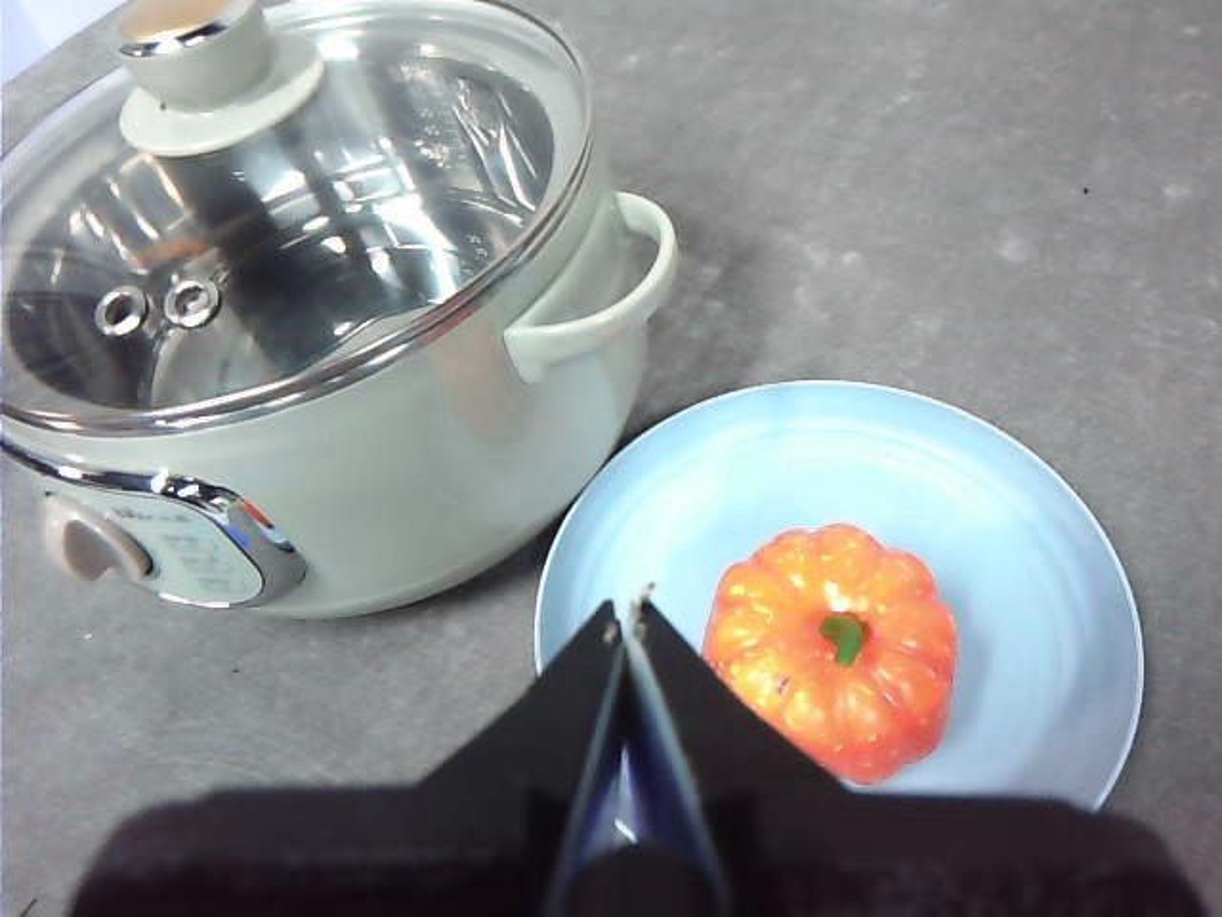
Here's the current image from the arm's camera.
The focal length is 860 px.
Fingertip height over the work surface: 0.180m
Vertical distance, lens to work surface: 0.302m
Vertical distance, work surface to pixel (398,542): 0.066m
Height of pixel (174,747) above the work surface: 0.000m
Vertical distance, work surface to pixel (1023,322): 0.000m
